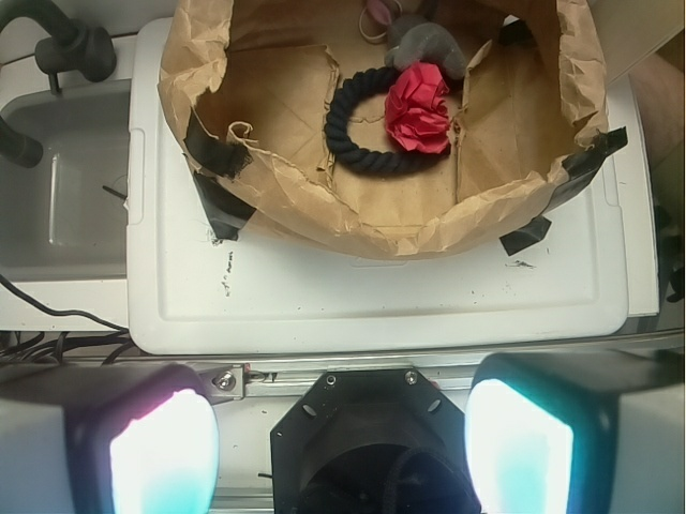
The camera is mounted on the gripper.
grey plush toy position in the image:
424,42
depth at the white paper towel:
no white paper towel visible
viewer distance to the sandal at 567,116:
sandal not found
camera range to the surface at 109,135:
316 mm
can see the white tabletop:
yes
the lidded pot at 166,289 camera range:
no lidded pot in view
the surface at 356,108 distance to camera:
289 mm
